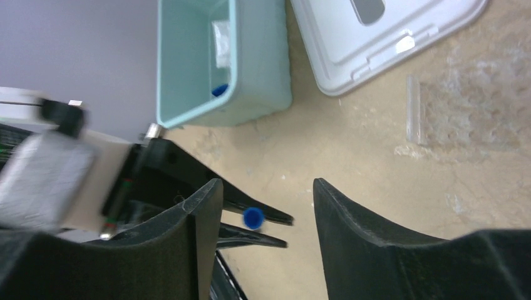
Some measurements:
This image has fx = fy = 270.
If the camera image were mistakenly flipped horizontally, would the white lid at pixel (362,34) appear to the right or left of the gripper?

left

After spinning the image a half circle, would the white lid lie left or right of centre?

left

